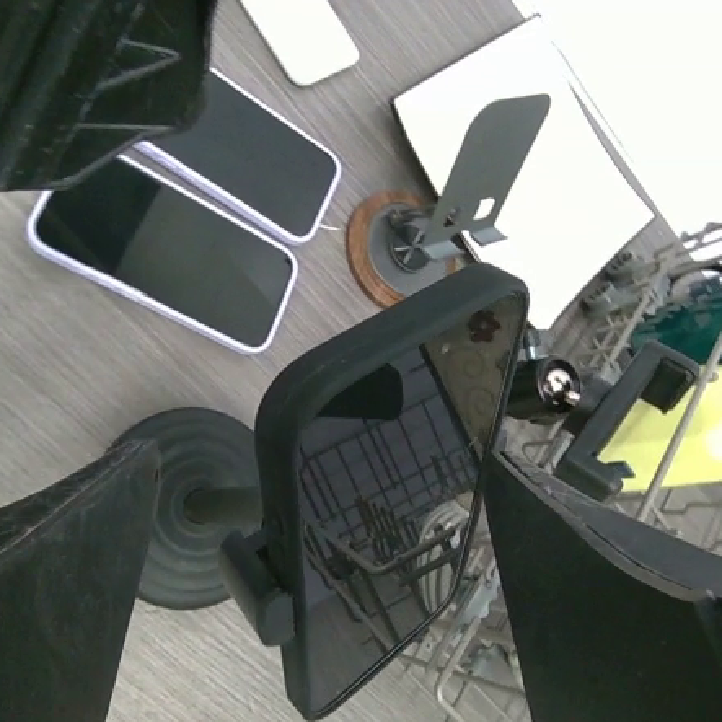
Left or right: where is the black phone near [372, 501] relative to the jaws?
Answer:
right
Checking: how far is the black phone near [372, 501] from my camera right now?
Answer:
6.4 inches
